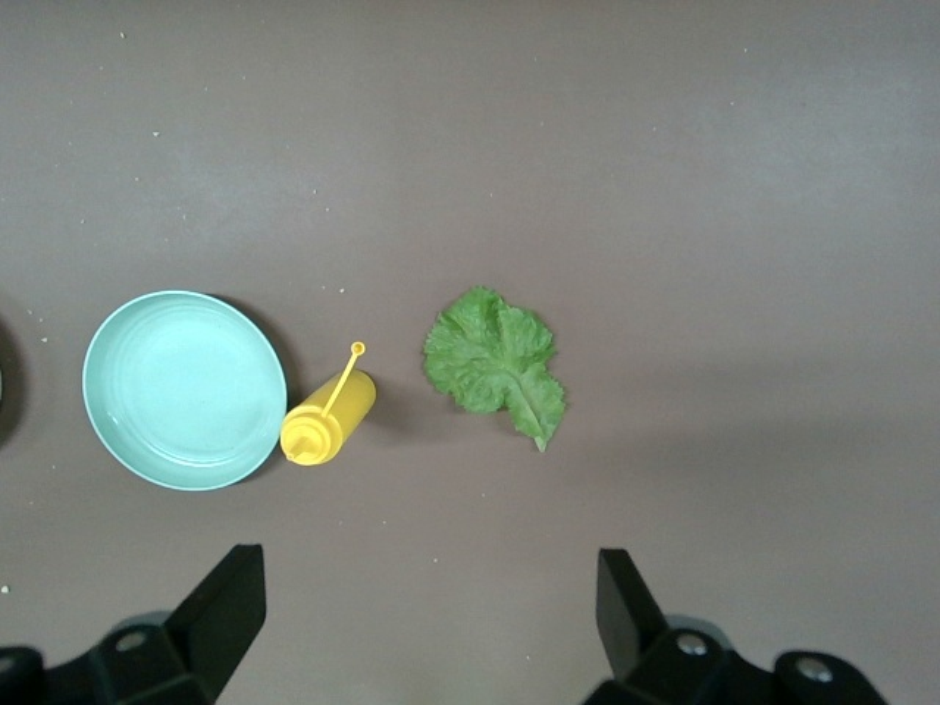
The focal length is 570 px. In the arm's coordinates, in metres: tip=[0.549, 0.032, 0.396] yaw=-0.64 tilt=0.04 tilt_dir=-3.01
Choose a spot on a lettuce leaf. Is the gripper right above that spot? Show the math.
Lettuce leaf: pixel (488, 348)
Where the gripper would land: (470, 359)
Gap right in the picture: about 0.017 m
Gap up in the picture: about 0.010 m
Picture right, in the arm's axes = (cos(yaw), sin(yaw)) = (cos(-0.64), sin(-0.64)) = (0.802, -0.597)
Picture up, in the arm's axes = (-sin(yaw), cos(yaw)) = (0.597, 0.802)
Move = gap right * picture right + gap up * picture up = 0.017 * (0.802, -0.597) + 0.010 * (0.597, 0.802) = (0.020, -0.002) m
Target = tip + move = (0.549, 0.032) + (0.020, -0.002) = (0.569, 0.030) m
Length of the move = sqrt(0.020^2 + (-0.002)^2) = 0.02010 m
Lined up (within 0.02 m)? 0.02010 >= 0.02, so no
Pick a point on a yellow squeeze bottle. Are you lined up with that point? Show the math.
Yellow squeeze bottle: pixel (317, 426)
Where the gripper would land: (470, 359)
Gap right in the picture: about -0.107 m
Gap up in the picture: about -0.026 m
Picture right, in the arm's axes = (cos(yaw), sin(yaw)) = (cos(-0.64), sin(-0.64)) = (0.802, -0.597)
Picture up, in the arm's axes = (-sin(yaw), cos(yaw)) = (0.597, 0.802)
Move = gap right * picture right + gap up * picture up = -0.107 * (0.802, -0.597) + (-0.026) * (0.597, 0.802) = (-0.101, 0.043) m
Target = tip + move = (0.549, 0.032) + (-0.101, 0.043) = (0.448, 0.075) m
Length of the move = sqrt((-0.101)^2 + 0.043^2) = 0.110 m
Lined up (within 0.02 m)? 0.110 >= 0.02, so no
